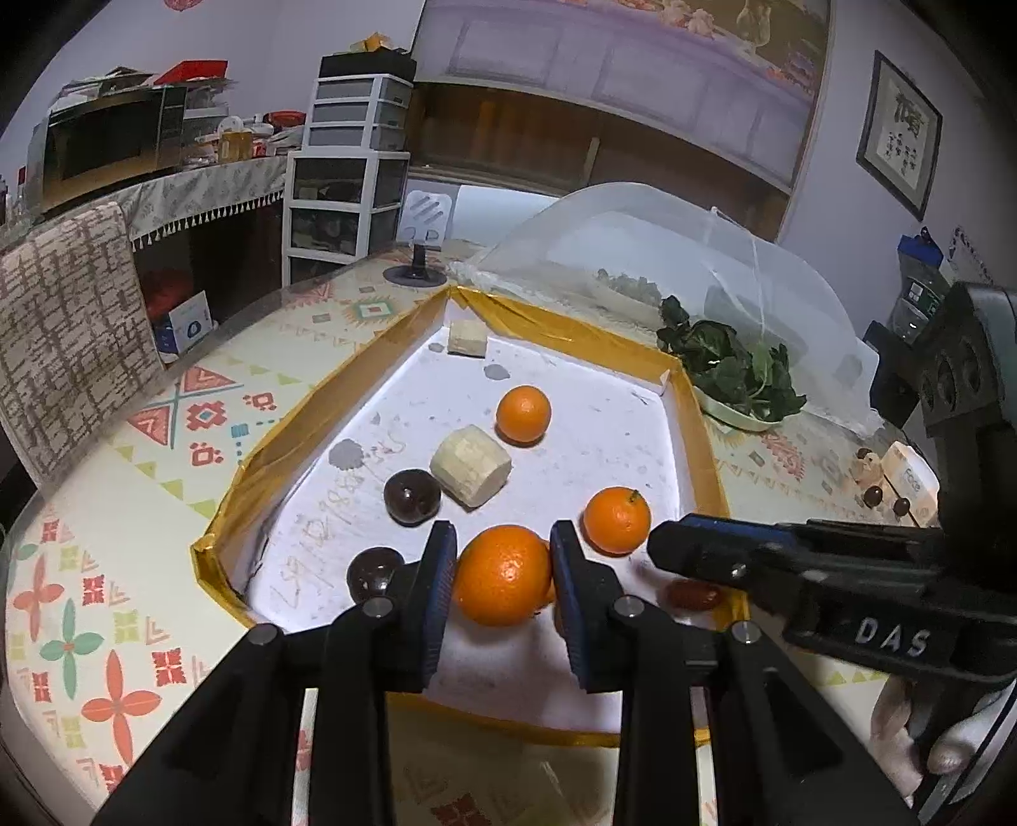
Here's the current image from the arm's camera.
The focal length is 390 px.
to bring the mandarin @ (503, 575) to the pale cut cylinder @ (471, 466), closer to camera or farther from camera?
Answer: Farther.
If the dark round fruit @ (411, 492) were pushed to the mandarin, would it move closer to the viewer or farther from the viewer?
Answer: Closer.
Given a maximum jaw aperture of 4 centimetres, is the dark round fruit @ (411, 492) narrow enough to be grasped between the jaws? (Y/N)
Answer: Y.
